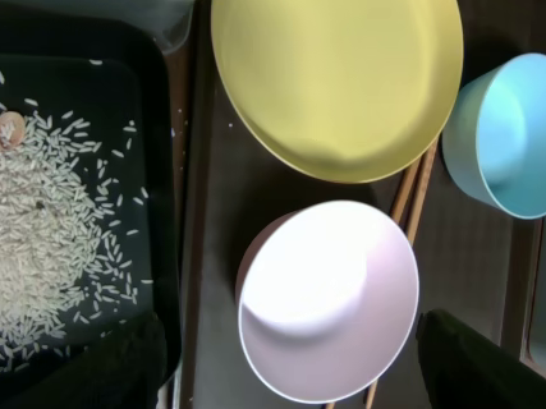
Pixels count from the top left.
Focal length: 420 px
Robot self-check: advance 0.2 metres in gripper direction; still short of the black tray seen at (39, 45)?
No.

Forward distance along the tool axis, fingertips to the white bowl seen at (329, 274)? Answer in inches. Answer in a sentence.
Looking down the gripper's axis, the fingertips are behind the white bowl seen at (329, 274) by 6.3 inches.

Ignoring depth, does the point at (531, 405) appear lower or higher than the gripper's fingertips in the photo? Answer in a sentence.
The point at (531, 405) is lower in the photo.

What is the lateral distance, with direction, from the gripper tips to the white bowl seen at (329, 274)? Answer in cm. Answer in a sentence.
The horizontal offset in the image from the tool tip to the white bowl seen at (329, 274) is 2.8 centimetres right.

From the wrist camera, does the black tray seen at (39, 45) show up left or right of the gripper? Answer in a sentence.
The side of the gripper that the black tray seen at (39, 45) is on is the left.

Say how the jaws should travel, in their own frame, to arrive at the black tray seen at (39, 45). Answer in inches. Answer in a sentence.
In the tool frame, the offset from the fingertips to the black tray seen at (39, 45) is 4.9 inches left, 1.8 inches up and 5.6 inches forward.

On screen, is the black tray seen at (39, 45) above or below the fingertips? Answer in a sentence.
In the image, the black tray seen at (39, 45) is above the fingertips.

